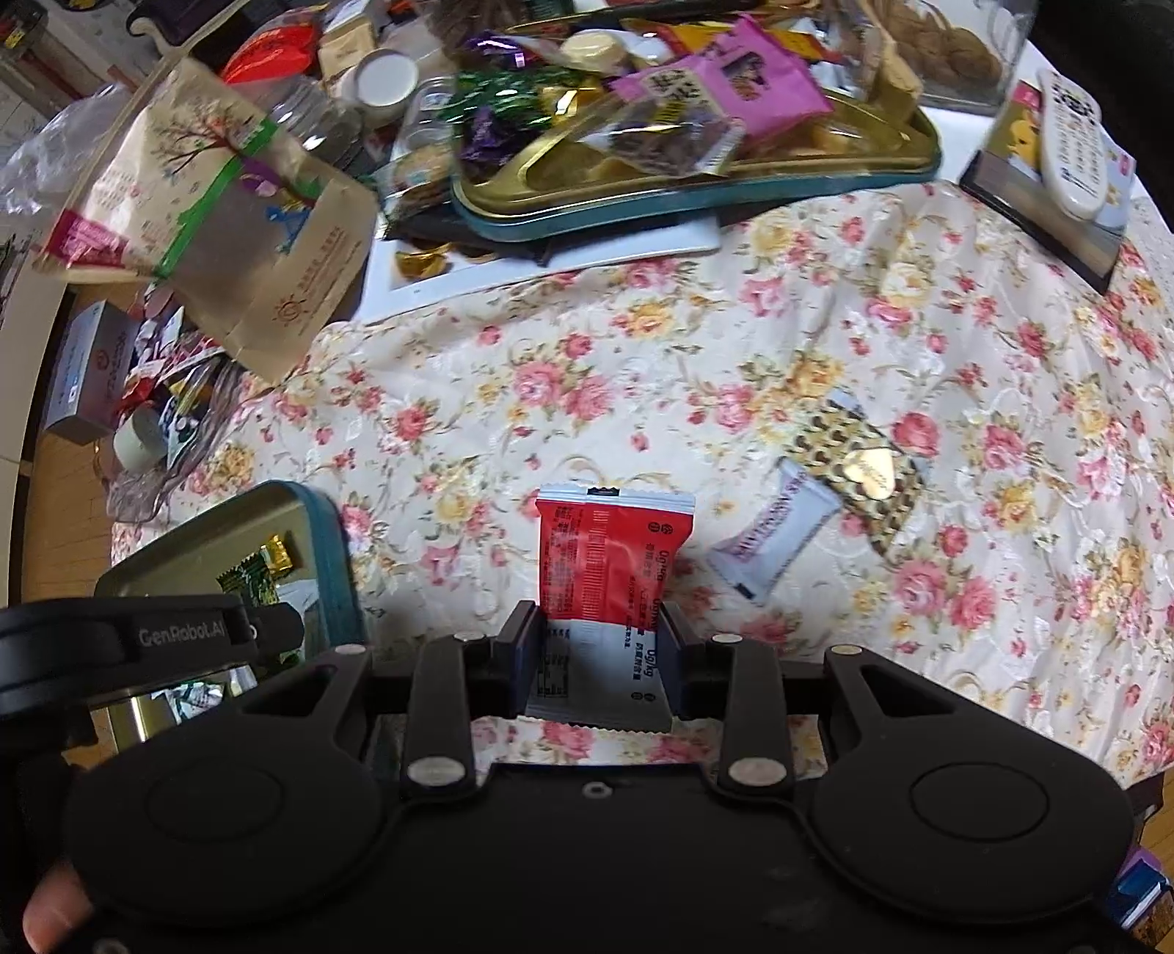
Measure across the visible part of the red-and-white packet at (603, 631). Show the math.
True size ≈ 6.0 cm
Endpoints: (595, 725), (616, 489)
Size in pixels = √((616 − 595)² + (725 − 489)²) = 237 px
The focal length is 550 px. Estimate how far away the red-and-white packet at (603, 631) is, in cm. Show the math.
Distance from the camera = focal length × true size ÷ size in pixels = 550 × 6.0 ÷ 237 = 13.9 cm
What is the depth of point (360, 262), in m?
0.331
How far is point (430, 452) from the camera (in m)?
0.301
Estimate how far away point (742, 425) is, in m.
0.264
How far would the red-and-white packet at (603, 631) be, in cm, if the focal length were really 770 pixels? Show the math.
Distance from the camera = focal length × true size ÷ size in pixels = 770 × 6.0 ÷ 237 = 19.5 cm
